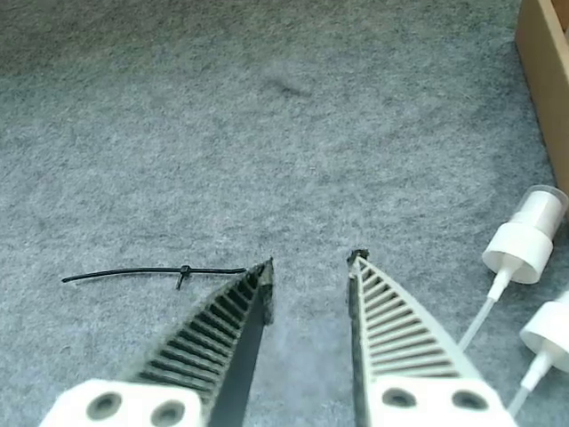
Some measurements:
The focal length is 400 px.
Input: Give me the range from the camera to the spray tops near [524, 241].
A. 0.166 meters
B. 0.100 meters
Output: A
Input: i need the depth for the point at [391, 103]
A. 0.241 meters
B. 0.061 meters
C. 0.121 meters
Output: A
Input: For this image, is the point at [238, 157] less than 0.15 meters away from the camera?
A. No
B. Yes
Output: A
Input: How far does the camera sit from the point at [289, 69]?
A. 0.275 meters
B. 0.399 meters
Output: A
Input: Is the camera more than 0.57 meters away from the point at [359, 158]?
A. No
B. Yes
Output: A
